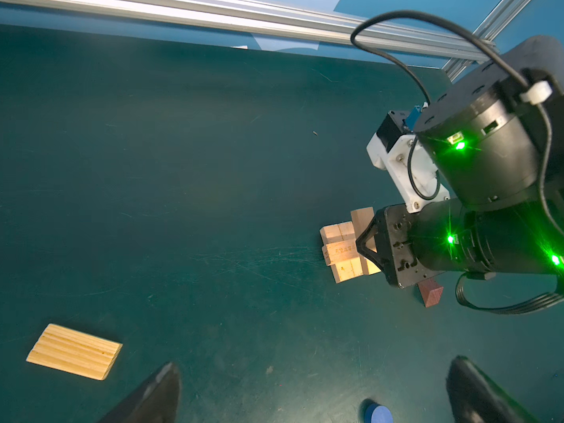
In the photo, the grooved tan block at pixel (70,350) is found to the left of the gripper.
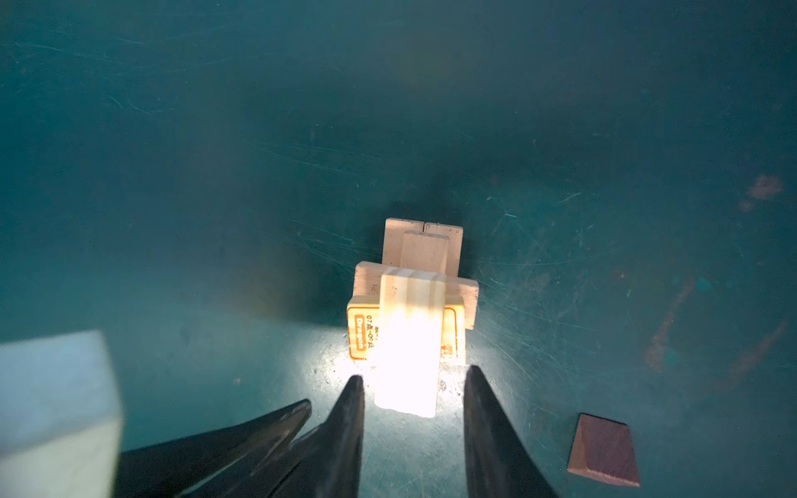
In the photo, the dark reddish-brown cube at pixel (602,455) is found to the right of the gripper.
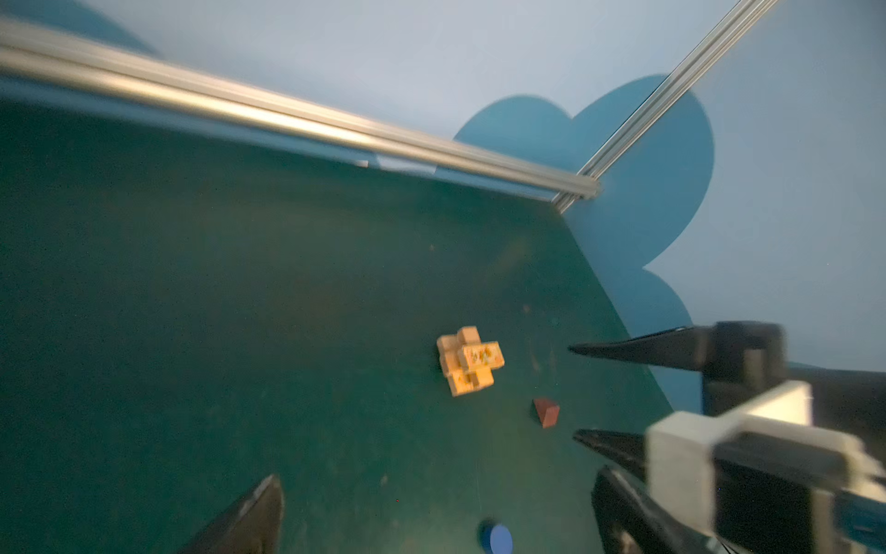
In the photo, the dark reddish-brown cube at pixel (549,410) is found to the right of the gripper.
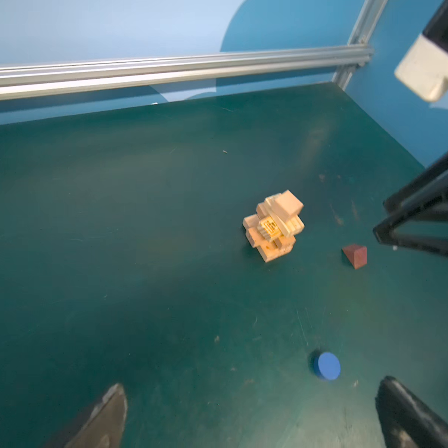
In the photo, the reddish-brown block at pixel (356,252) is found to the right of the gripper.
